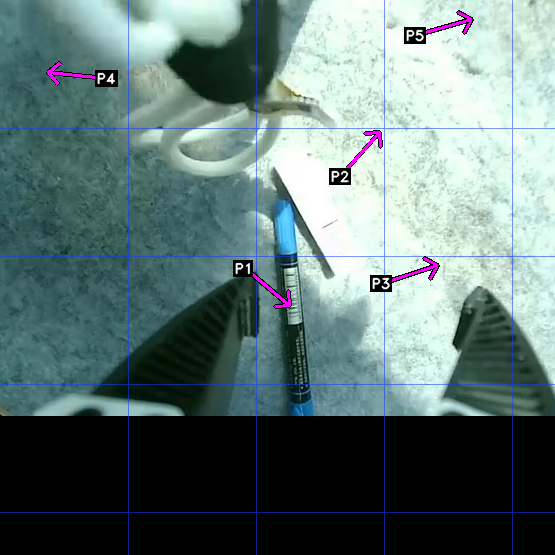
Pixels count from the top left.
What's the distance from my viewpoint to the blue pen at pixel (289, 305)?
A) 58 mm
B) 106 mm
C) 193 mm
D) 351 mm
C) 193 mm
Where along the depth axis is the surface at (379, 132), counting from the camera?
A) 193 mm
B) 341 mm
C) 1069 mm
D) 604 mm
A) 193 mm
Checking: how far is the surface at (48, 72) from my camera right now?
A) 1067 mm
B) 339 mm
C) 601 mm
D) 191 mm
D) 191 mm
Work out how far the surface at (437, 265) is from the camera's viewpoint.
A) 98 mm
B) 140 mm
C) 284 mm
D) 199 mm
D) 199 mm
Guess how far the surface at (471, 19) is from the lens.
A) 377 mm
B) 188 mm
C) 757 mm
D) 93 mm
B) 188 mm
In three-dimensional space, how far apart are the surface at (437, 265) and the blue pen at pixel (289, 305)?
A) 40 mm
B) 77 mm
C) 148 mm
B) 77 mm
